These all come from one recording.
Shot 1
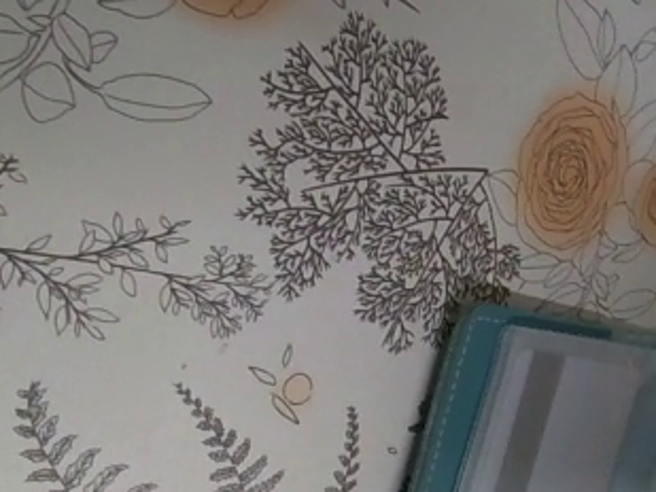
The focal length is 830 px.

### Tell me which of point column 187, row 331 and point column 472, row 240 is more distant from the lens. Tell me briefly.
Point column 472, row 240, it's more distant.

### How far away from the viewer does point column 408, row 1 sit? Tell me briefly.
It's roughly 177 mm from the lens.

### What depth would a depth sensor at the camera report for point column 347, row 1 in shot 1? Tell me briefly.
It's 169 mm away.

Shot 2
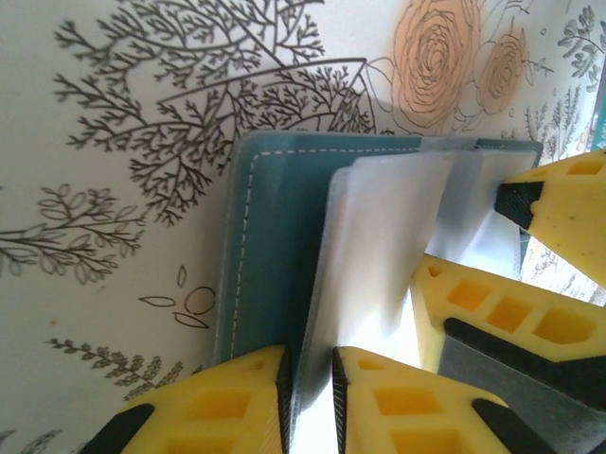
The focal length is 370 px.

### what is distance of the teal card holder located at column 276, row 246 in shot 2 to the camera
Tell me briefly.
Somewhere near 80 mm.

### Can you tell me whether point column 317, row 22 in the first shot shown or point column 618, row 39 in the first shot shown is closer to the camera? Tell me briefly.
Pretty sure it's point column 317, row 22 in the first shot shown.

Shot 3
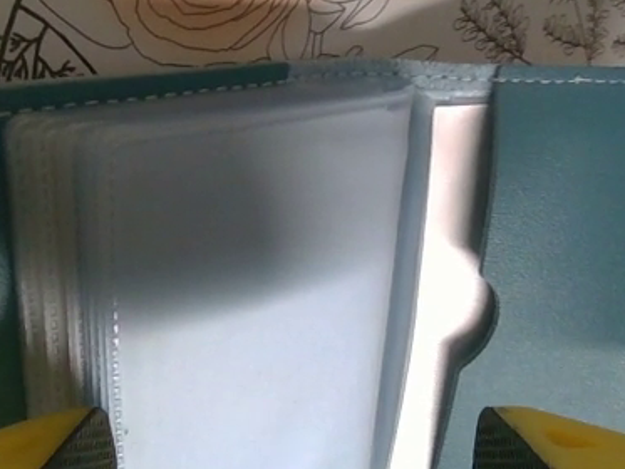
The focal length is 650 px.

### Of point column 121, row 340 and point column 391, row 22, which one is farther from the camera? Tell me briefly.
It's point column 391, row 22.

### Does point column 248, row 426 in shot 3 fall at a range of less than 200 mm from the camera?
Yep.

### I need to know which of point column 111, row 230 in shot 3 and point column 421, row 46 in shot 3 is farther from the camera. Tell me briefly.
Point column 421, row 46 in shot 3.

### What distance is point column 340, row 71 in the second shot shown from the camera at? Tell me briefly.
Maybe 84 mm.

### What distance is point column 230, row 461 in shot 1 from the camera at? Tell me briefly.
Maybe 173 mm.

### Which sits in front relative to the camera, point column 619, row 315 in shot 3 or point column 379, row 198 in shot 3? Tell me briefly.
Point column 379, row 198 in shot 3 is closest.

